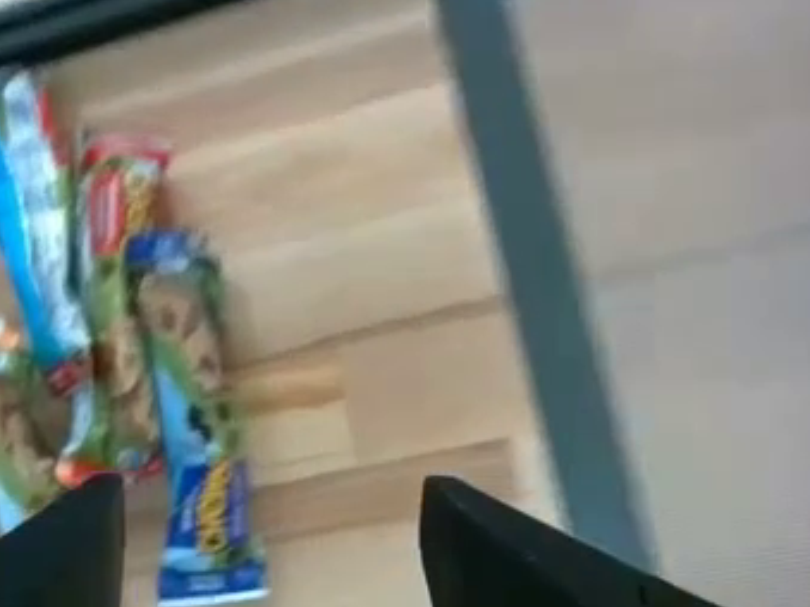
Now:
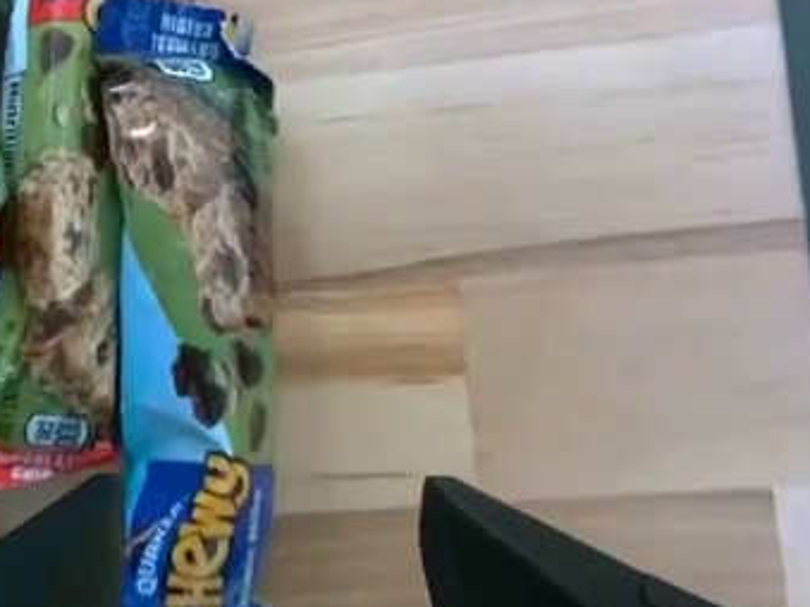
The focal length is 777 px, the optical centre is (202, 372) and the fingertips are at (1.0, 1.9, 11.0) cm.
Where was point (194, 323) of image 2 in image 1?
[194, 394]
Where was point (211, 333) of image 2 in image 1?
[202, 399]
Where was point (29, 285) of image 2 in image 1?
[110, 386]
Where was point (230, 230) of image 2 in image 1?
[206, 345]
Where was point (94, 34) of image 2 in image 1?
[125, 256]
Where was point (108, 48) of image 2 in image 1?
[132, 260]
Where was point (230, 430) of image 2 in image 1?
[218, 445]
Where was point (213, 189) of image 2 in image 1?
[195, 326]
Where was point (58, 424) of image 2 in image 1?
[131, 454]
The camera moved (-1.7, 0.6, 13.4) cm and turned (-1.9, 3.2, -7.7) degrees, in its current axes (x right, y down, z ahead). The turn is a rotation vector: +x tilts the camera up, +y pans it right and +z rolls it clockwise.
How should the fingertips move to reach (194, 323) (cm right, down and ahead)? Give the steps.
Same point in image 1: (194, 394)
Lens distortion: too large to triangulate
Depth: about 13.4 cm
Right of the camera = (x - centre x) * depth / focal length = (194 - 202) * 13.4 / 777 = -0.1 cm
Down from the camera = (y - centre y) * depth / focal length = (323 - 372) * 13.4 / 777 = -0.8 cm
Offset = (right, down, depth) - fingertips = (-0.1, -0.8, 13.4) - (1.0, 1.9, 11.0) = (-1.1, -2.7, 2.4) cm
If I closed now, would that point be between the fingertips? no
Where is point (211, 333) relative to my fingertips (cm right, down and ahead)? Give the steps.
Same point in image 1: (202, 399)
Lens distortion: small
Without the rotation = (202, 399) rotated by (1.9, -3.2, 7.7) degrees = (157, 370)
Parallax in x = 157 - 211 = -54 px
Pixels from centre = 157 - 202 = -45 px
Depth = (focal length * move right - pixels from centre * move ahead) / parallax = (777 * (-1.7) - (-45) * 13.4) / (-54) = (-1320.9 - (-603)) / (-54) = -717.9 / (-54) = 13.3 cm
Right of the camera = (x - centre x) * depth / focal length = (211 - 202) * 13.3 / 777 = 0.2 cm
Down from the camera = (y - centre y) * depth / focal length = (333 - 372) * 13.3 / 777 = -0.7 cm
Offset = (right, down, depth) - fingertips = (0.2, -0.7, 13.3) - (1.0, 1.9, 11.0) = (-0.8, -2.6, 2.3) cm
If I closed now, would that point be between the fingertips? no
